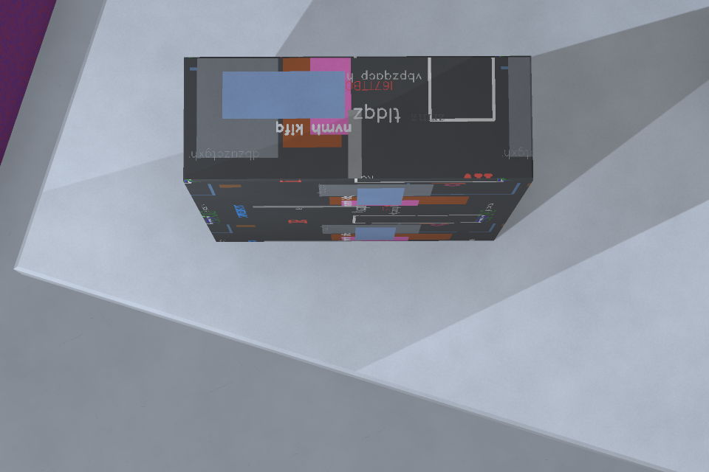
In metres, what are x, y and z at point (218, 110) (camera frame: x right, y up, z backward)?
(-0.058, 0.053, -0.806)

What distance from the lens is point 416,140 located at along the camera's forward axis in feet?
2.640

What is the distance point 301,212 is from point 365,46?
0.161m

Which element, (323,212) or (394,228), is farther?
(394,228)

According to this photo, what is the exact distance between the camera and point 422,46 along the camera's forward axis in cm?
102.7

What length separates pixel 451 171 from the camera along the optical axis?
0.803 m

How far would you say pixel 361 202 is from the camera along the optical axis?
86.8 centimetres

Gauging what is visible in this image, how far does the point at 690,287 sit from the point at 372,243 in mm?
172

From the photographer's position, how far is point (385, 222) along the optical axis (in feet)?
3.074

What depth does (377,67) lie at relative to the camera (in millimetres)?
809

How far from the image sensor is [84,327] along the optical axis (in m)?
1.872

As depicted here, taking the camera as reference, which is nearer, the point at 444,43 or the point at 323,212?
the point at 323,212

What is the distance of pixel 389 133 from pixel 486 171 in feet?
0.145

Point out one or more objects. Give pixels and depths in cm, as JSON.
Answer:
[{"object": "box", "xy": [357, 146], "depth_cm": 80.4}]

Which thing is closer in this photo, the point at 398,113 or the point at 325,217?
the point at 398,113

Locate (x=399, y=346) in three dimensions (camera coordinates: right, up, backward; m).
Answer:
(0.024, -0.059, -1.007)

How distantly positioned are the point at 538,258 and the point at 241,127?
26.1 centimetres

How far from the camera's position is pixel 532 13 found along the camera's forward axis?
103.0 centimetres
